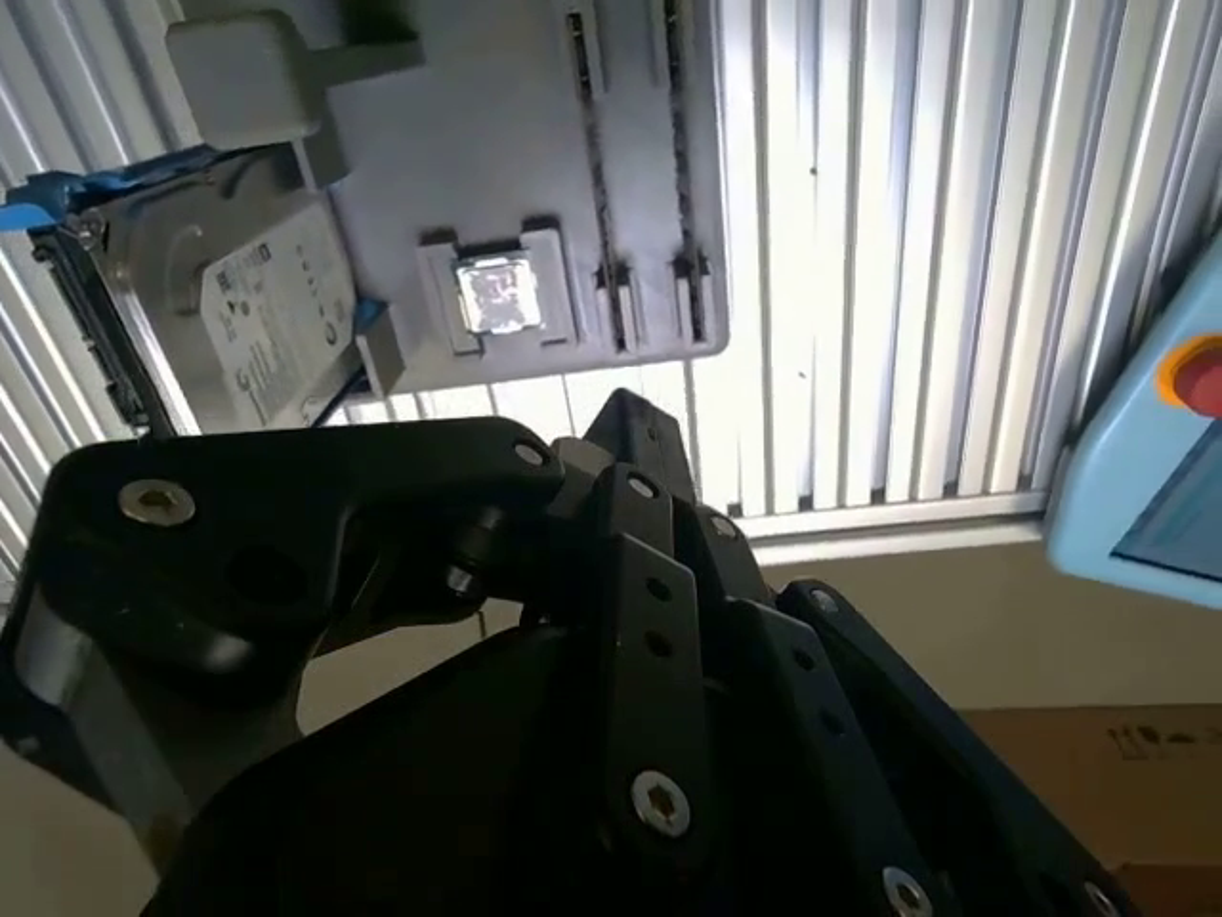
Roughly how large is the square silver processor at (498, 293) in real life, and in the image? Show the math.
Physical size ≈ 3.5 cm
Endpoints: (492, 256), (505, 333)
Size in the image = √((505 − 492)² + (333 − 256)²) = 78 px
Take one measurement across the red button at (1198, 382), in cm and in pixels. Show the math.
Physical size ≈ 2.5 cm
Endpoints: (1198, 354), (1198, 411)
Size in the image = 411 − 354 = 57 px
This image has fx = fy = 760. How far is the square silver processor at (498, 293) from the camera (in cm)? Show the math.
Depth = focal length × physical size / size in the image = 760 × 3.5 / 78 = 34.1 cm
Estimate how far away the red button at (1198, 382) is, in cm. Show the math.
Depth = focal length × physical size / size in the image = 760 × 2.5 / 57 = 33.3 cm
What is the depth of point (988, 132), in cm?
32.2
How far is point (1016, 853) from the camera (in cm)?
7.7
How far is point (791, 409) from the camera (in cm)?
39.3
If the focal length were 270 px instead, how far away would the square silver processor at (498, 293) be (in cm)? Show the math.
Depth = focal length × physical size / size in the image = 270 × 3.5 / 78 = 12.1 cm
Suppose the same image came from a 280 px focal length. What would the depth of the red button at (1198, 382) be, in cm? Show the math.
Depth = focal length × physical size / size in the image = 280 × 2.5 / 57 = 12.3 cm
